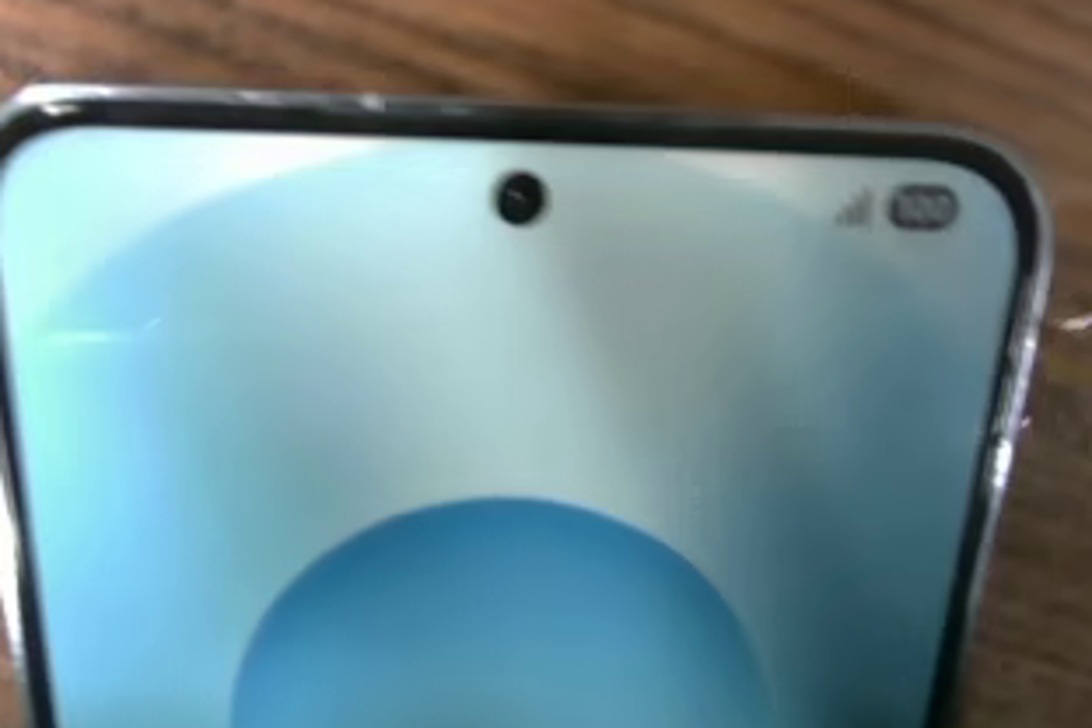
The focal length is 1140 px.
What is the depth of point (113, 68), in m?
0.074
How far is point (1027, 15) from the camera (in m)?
0.078
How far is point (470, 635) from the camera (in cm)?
8.4
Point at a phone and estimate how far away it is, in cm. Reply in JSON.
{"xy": [502, 397], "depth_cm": 7.8}
